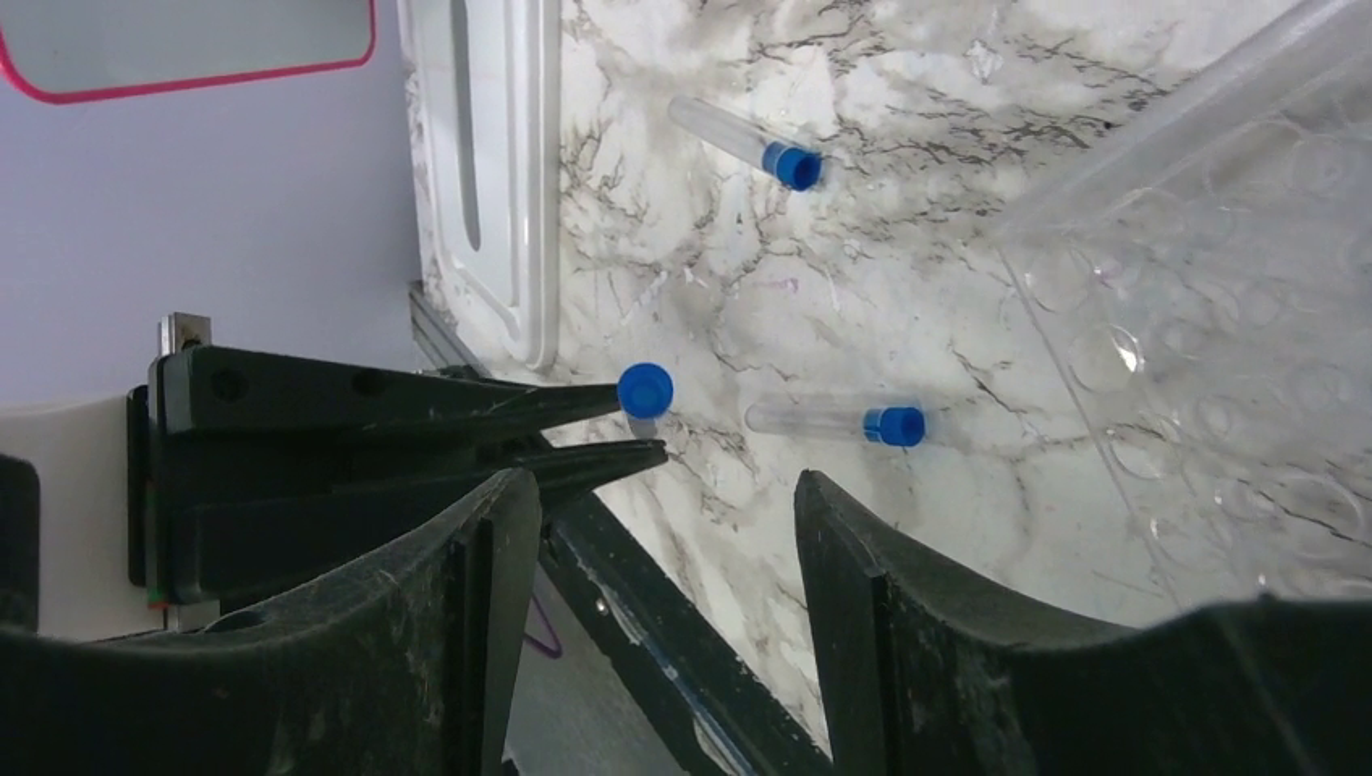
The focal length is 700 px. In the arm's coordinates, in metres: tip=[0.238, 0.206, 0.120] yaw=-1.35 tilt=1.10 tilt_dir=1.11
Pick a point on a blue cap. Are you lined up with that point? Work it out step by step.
Blue cap: at (644, 380)
Spot straight below the gripper: (980, 398)
Offset right in the picture ≈ -0.018 m
Offset up in the picture ≈ 0.017 m
Picture right, in the arm's axes = (cos(yaw), sin(yaw)) = (cos(-1.35), sin(-1.35)) = (0.219, -0.976)
Picture up, in the arm's axes = (-sin(yaw), cos(yaw)) = (0.976, 0.219)
Move = offset right · picture right + offset up · picture up = -0.018 · (0.219, -0.976) + 0.017 · (0.976, 0.219) = (0.013, 0.021) m
Target = tip + move = (0.238, 0.206) + (0.013, 0.021) = (0.251, 0.227) m
Distance to move = √(0.013² + 0.021²) = 0.025 m
Lined up (within 0.02 m)? 0.025 ≥ 0.02, so no
